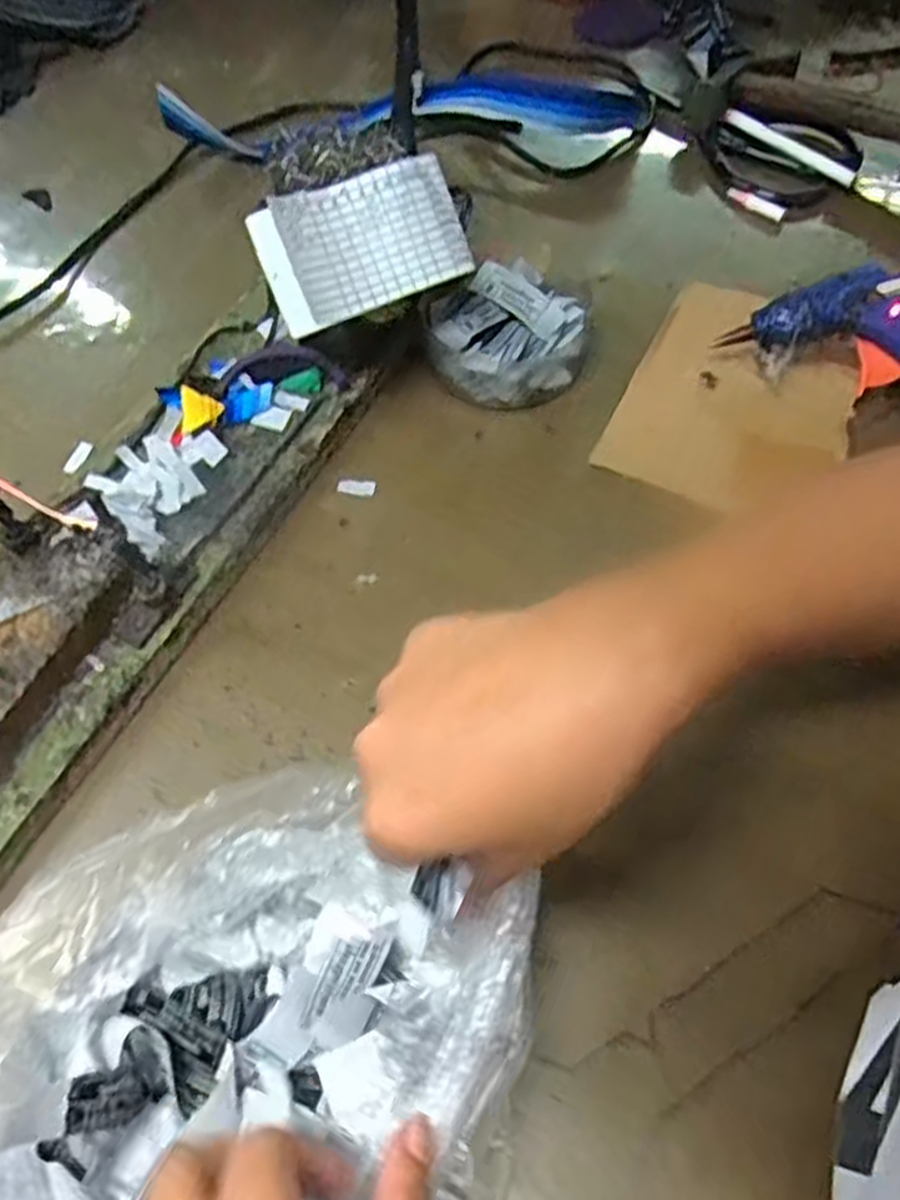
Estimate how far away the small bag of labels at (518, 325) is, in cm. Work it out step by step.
Endpoints: (426, 334), (591, 334)
Actual size ≈ 9.6 cm
Apparent size = 591 - 426 = 165 px
Focal length ≈ 890 px
Distance = focal length · actual size / apparent size = 890 · 9.6 / 165 = 51.8 cm
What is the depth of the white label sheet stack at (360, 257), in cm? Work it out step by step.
Endpoints: (264, 277), (456, 205)
Actual size ≈ 10.3 cm
Apparent size = √((456 - 264)² + (277 - 205)²) = 205 px
Distance = focal length · actual size / apparent size = 890 · 10.3 / 205 = 44.7 cm
